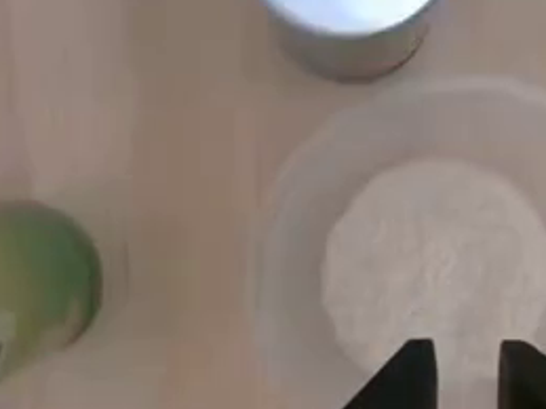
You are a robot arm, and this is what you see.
Of the spot at column 355, row 98 and the spot at column 509, row 123, which lies nearer to the camera?
Answer:
the spot at column 509, row 123
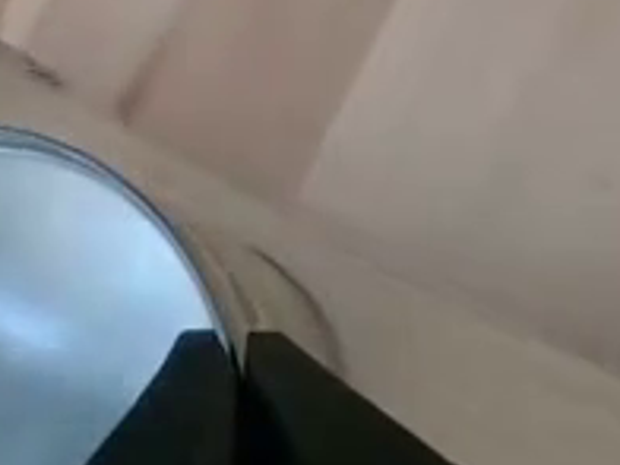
Of the spot at column 324, row 336 and the spot at column 109, row 384, which lies nearer to the camera?
Answer:
the spot at column 109, row 384
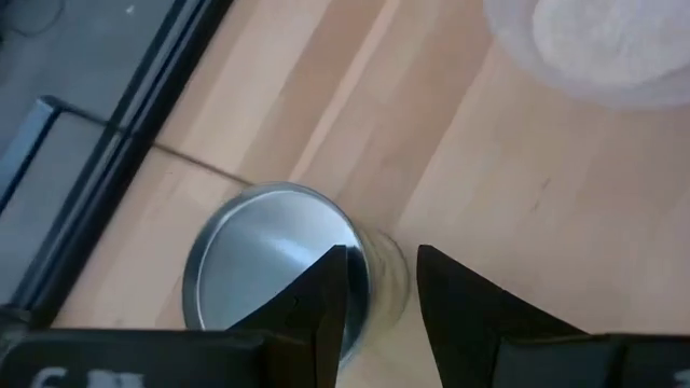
Of the spot at column 508, row 184 and the spot at column 334, row 253, which lies nearer to the camera?
Answer:
the spot at column 334, row 253
